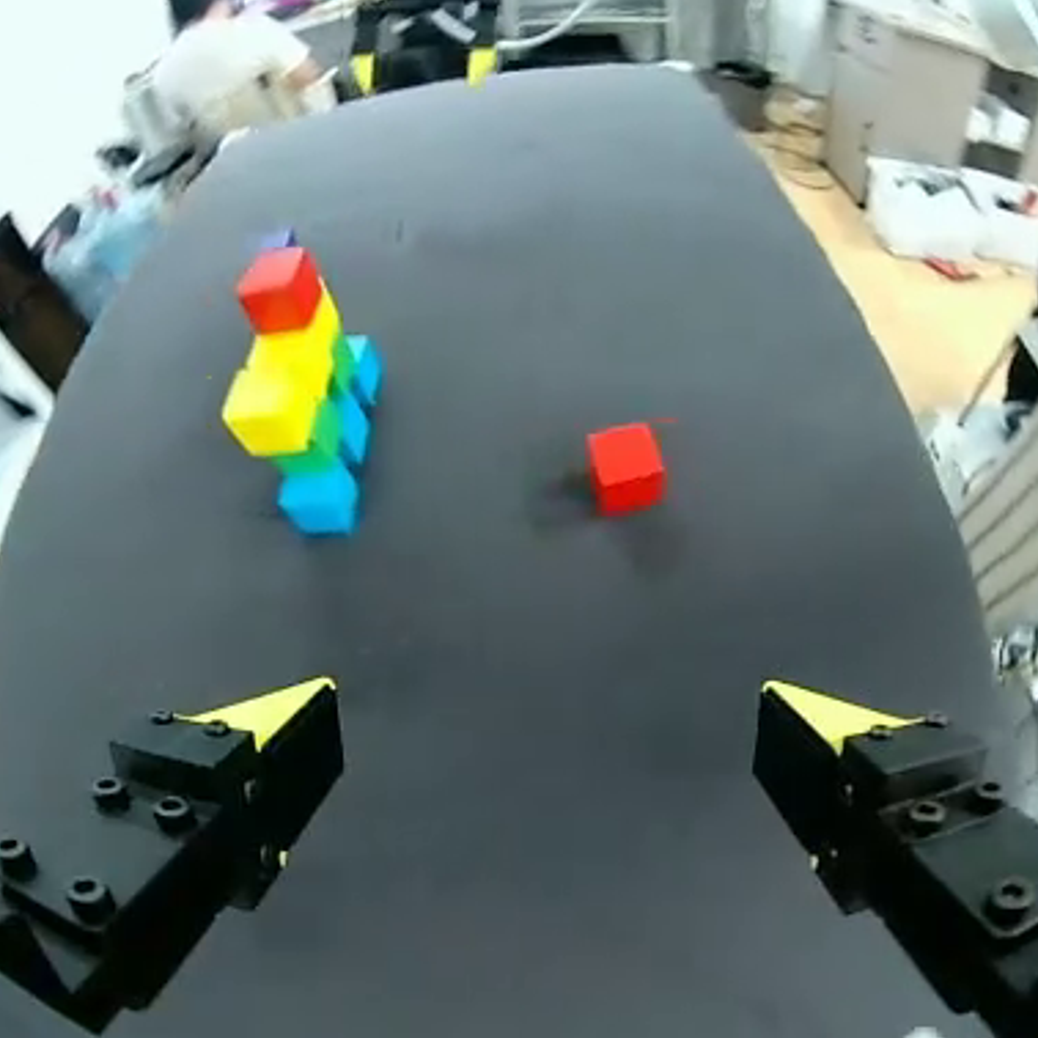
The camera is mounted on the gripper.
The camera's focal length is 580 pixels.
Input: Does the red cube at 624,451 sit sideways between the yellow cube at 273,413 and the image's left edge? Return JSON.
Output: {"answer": "no"}
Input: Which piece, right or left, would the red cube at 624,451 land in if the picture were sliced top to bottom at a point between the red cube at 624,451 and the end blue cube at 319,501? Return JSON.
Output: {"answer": "right"}
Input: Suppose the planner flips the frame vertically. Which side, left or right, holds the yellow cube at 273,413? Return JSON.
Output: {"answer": "left"}
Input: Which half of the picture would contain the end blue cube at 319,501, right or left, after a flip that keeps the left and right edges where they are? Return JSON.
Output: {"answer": "left"}
